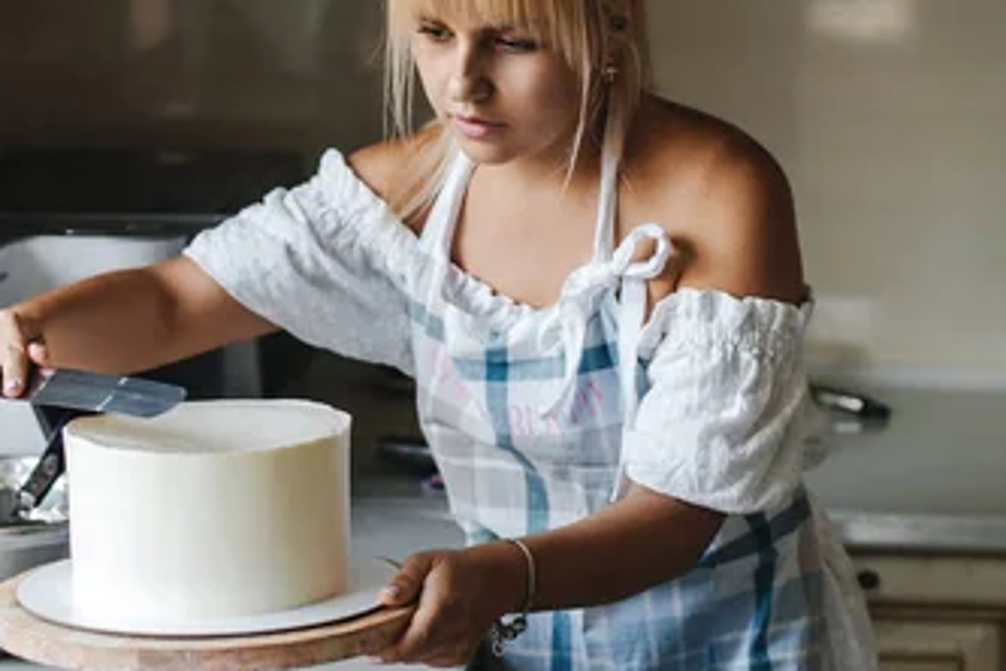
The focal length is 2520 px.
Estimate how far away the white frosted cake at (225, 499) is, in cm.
153.3
